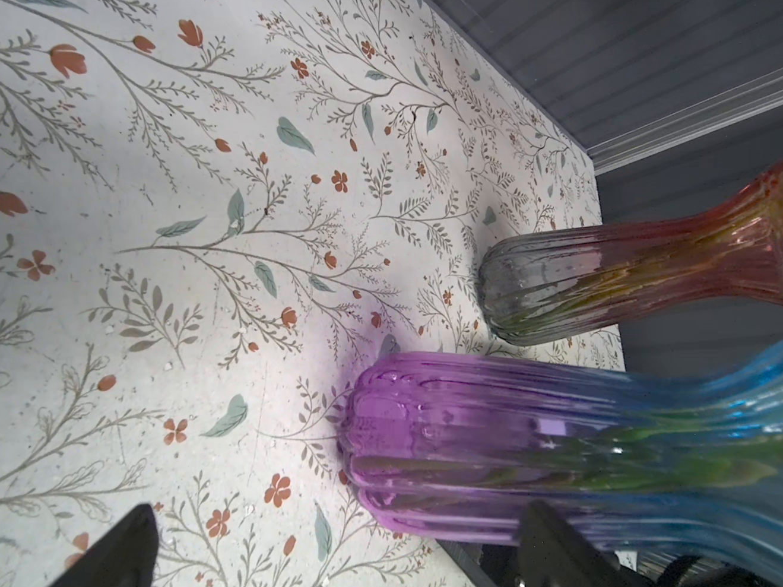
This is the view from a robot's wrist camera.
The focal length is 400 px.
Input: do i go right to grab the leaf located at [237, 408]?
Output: no
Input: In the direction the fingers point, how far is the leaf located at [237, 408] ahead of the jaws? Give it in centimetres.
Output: 10.9
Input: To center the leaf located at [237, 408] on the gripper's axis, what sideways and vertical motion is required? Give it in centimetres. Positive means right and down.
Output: (-5.3, 6.2)
